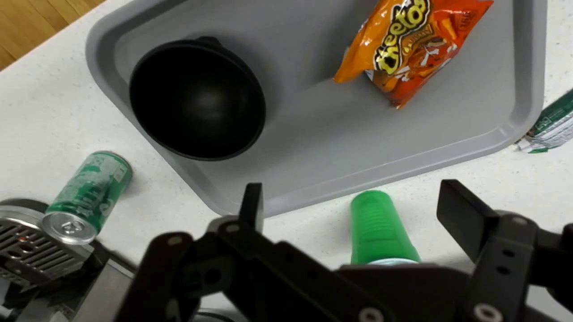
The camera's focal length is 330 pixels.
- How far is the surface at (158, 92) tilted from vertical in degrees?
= 32
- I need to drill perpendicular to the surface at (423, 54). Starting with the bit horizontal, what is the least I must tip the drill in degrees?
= 74
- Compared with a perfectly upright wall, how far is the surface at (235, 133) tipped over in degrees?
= 15
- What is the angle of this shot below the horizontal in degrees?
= 49
